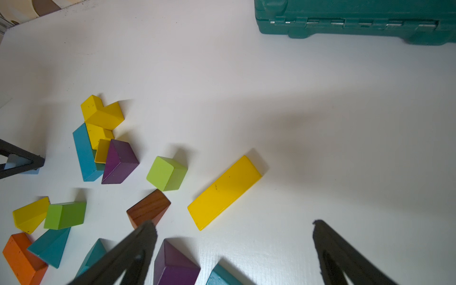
- Is the arm lined up on the purple wedge at pixel (x=174, y=266), give or take 5 centimeters?
1) Yes
2) No
- 2)
- Could you work out how far sideways the hand has to go to line up with the yellow bar at pixel (x=225, y=192)?
- Left by 0.9 centimeters
- How much farther forward along the approach axis is the yellow bar at pixel (x=225, y=192) than the fingertips?
1) 24.5 centimeters
2) 11.0 centimeters
3) 7.4 centimeters
4) 16.4 centimeters
- 3)
